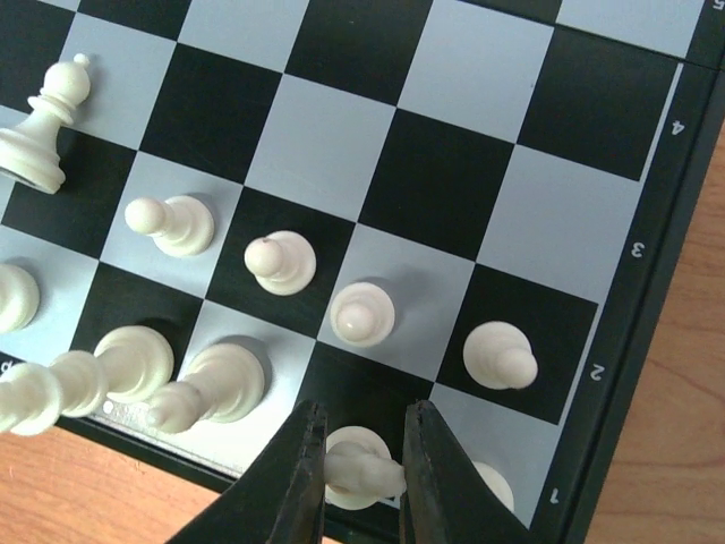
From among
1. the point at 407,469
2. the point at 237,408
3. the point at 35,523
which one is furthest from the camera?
the point at 35,523

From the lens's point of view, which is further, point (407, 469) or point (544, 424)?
point (544, 424)

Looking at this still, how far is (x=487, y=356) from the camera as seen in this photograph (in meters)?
0.102

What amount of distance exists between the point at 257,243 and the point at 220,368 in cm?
3.4

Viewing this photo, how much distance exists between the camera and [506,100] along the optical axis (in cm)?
11.2

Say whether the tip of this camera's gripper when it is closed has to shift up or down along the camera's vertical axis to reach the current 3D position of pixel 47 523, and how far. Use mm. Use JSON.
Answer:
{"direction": "down", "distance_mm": 45}

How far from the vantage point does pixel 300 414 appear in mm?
81

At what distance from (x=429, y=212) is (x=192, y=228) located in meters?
0.059

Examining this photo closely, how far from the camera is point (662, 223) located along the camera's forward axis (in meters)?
0.108

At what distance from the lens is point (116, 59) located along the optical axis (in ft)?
0.399

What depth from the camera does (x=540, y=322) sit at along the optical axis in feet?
0.358

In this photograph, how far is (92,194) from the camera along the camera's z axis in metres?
0.120

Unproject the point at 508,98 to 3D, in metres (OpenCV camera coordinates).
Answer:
(0.037, -0.044, 0.112)

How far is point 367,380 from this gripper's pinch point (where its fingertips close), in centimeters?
1.7

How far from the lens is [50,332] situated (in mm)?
120

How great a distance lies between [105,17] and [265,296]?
91 mm

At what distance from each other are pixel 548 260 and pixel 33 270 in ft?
0.451

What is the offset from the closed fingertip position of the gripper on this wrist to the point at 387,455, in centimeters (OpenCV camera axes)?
(0.5, 1.3, 1.3)

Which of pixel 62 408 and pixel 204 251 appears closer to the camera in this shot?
pixel 62 408

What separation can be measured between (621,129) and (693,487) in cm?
9.8

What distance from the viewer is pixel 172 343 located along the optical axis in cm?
11.7

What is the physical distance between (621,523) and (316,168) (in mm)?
127

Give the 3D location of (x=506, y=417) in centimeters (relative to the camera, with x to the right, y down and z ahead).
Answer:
(3.6, 3.6, 10.9)

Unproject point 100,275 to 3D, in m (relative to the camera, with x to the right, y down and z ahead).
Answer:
(-0.071, 0.002, 0.119)

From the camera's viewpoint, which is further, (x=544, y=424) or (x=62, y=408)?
(x=544, y=424)

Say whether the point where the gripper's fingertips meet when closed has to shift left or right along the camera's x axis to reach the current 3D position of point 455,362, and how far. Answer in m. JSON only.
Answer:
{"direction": "right", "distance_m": 0.022}

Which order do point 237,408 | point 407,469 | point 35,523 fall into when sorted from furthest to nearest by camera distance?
point 35,523, point 237,408, point 407,469
